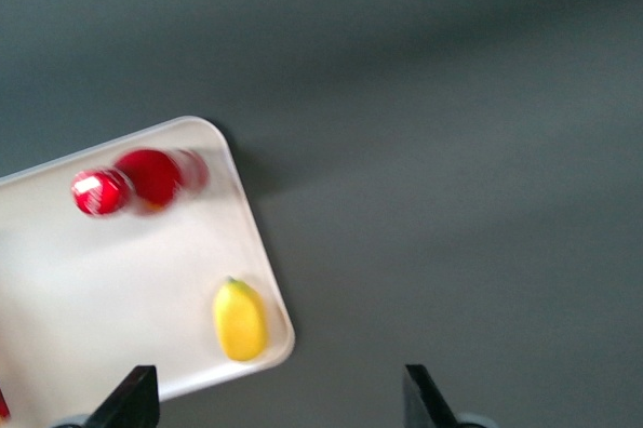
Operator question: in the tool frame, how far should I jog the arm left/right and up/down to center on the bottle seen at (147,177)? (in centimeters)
9.8 centimeters to the left, 7.2 centimeters up.
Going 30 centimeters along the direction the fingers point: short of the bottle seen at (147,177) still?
No.
